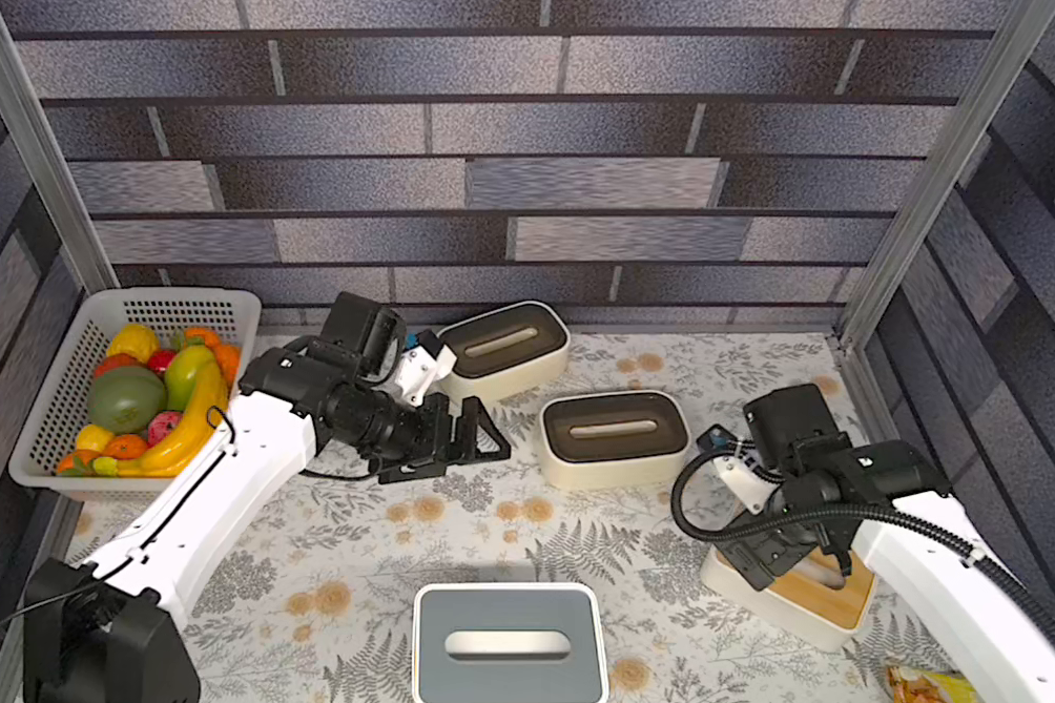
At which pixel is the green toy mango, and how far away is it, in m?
(128, 399), 1.019 m
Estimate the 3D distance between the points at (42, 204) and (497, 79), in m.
0.64
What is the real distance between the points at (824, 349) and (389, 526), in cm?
75.3
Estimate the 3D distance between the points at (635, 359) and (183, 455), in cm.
68.5
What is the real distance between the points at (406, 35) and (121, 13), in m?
0.33
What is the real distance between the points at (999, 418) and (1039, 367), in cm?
8.8
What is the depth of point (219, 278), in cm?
119.7
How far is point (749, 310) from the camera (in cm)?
126.8
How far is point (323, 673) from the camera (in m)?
0.89
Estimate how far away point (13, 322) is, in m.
0.97
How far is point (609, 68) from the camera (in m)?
0.95
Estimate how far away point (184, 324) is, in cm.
116.8
